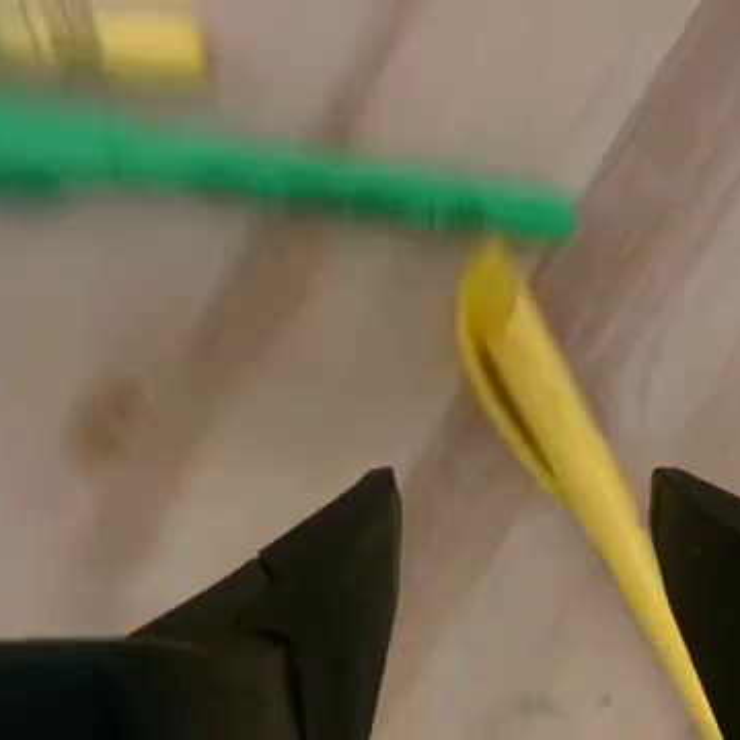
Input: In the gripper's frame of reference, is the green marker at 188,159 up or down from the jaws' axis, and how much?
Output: The up/down move of the end effector in its own frame that lines it up with the green marker at 188,159 is 5.2 centimeters up.
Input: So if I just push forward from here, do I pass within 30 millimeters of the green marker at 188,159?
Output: No
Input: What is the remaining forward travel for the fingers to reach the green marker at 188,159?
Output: Only counting the approach direction, the green marker at 188,159 is forward of the fingertip plane by 1.3 centimeters.
